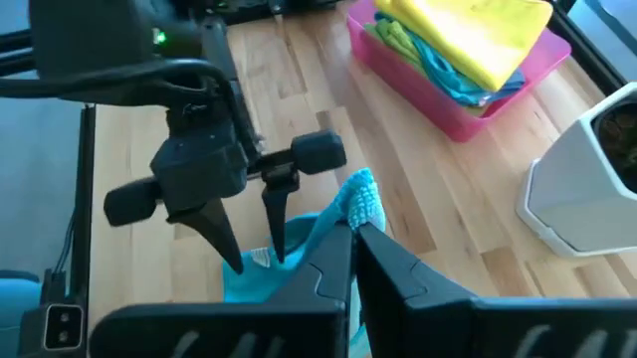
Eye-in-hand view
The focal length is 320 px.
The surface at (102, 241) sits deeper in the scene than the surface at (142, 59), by 238 mm.
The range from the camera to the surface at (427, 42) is 403 mm.
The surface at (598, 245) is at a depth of 322 mm.
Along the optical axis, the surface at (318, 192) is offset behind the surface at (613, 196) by 152 mm.
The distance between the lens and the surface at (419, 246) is 378 mm.
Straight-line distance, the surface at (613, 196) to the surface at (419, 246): 182 mm.
